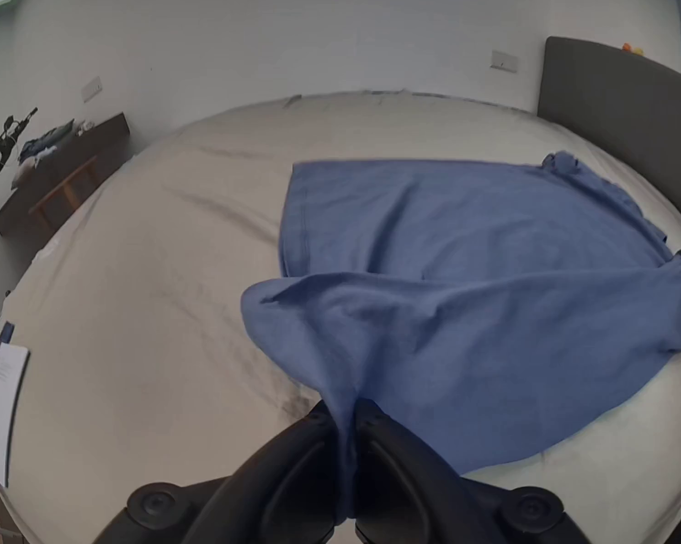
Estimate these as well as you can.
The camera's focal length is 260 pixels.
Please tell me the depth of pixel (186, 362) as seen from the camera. 16.9 centimetres
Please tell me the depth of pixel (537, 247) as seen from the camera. 22.3 centimetres
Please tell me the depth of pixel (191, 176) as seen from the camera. 43.8 centimetres
